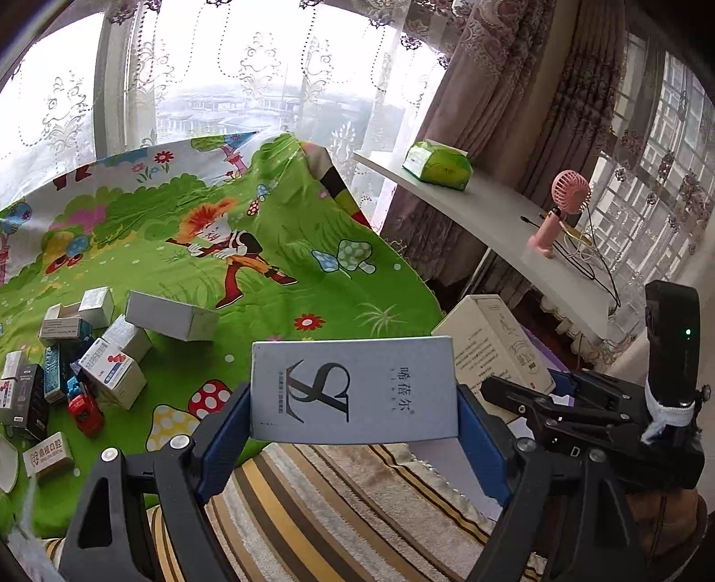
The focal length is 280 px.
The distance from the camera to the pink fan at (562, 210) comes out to 423 mm.
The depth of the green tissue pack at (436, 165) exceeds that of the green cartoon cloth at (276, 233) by 136 mm.
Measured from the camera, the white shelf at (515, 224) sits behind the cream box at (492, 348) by 377 mm.
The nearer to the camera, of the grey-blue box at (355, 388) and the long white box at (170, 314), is the grey-blue box.
